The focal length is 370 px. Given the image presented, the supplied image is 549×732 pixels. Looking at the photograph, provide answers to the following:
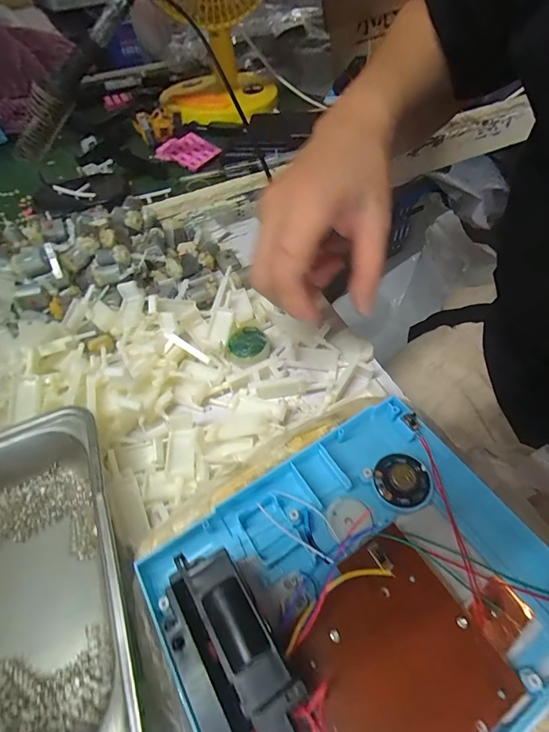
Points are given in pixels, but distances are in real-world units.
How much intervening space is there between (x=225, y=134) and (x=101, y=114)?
253mm

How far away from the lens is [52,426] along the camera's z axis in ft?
0.746

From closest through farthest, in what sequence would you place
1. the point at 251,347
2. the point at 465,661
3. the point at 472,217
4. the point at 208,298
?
the point at 465,661
the point at 251,347
the point at 208,298
the point at 472,217

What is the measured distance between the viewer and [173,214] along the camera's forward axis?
412 mm

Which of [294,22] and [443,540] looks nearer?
[443,540]

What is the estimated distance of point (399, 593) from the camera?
0.164 metres

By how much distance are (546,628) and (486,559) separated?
0.032 m

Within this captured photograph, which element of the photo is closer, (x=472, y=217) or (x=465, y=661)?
(x=465, y=661)

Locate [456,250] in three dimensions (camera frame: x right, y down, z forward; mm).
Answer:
(307, -196, 629)

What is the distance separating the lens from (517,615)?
0.164m

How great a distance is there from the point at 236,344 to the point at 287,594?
17.3 centimetres

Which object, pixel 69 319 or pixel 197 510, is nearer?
pixel 197 510

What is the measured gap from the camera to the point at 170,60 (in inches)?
30.33

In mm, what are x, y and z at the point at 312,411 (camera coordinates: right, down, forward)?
(27, 33, 268)

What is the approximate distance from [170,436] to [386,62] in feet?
1.060

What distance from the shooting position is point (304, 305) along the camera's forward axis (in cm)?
21.8

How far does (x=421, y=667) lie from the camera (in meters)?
0.150

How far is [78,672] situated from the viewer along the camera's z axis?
7.06 inches

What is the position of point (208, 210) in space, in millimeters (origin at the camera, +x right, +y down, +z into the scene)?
(-73, -172, 413)

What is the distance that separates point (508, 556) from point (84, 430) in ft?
0.772

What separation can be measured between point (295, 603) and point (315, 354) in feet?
0.564

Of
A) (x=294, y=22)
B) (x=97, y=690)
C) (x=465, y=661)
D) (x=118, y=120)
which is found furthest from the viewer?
(x=294, y=22)

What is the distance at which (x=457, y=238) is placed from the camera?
627 mm
